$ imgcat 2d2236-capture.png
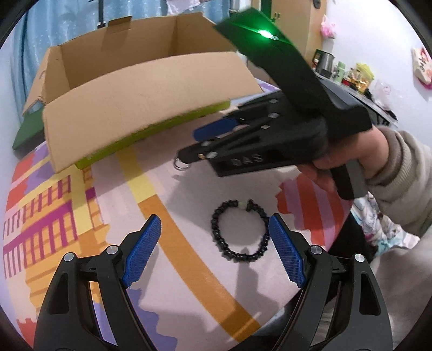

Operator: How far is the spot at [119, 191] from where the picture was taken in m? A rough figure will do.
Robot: ~0.18 m.
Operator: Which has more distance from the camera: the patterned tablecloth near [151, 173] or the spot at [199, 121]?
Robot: The spot at [199, 121].
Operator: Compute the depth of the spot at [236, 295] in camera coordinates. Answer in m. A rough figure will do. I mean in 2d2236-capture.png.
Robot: ~0.12 m.
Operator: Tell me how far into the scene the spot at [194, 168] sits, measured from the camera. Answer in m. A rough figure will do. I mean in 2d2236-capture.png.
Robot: ~0.21 m.
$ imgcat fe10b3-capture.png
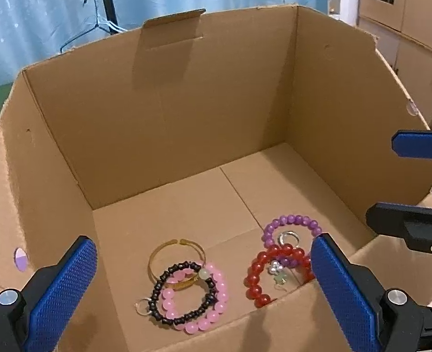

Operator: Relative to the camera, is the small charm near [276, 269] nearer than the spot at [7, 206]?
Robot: No.
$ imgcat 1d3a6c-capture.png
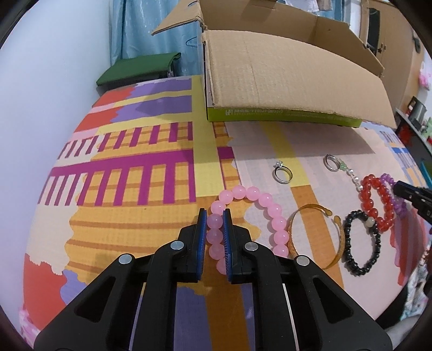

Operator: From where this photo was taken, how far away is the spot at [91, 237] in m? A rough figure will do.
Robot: ~0.11 m.
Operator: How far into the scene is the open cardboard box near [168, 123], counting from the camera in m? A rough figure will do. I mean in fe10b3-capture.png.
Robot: ~0.32 m.
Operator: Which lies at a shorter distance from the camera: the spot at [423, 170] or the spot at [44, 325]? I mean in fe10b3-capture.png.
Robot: The spot at [44, 325].
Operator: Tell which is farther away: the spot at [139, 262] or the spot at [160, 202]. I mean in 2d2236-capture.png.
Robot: The spot at [160, 202].
